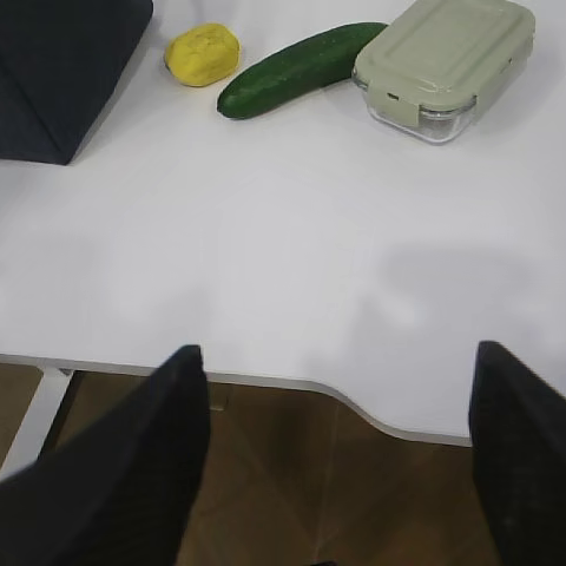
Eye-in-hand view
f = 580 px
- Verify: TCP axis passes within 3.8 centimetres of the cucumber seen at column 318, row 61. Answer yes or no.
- yes
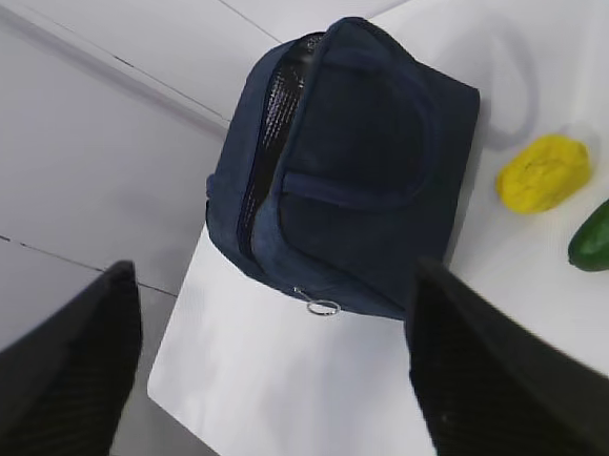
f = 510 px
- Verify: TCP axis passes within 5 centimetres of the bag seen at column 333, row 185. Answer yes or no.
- no
